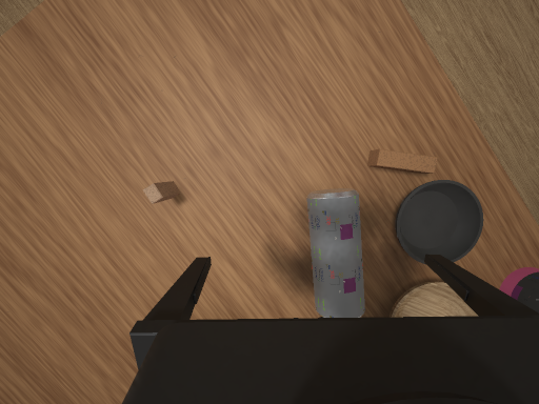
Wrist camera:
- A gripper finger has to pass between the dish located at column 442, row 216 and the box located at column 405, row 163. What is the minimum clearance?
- About 7mm
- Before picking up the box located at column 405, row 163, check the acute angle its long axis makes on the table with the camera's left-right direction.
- About 8 degrees
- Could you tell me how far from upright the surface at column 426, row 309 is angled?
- About 90 degrees
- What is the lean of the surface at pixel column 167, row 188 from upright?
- About 0 degrees
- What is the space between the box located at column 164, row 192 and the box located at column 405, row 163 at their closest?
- About 214mm
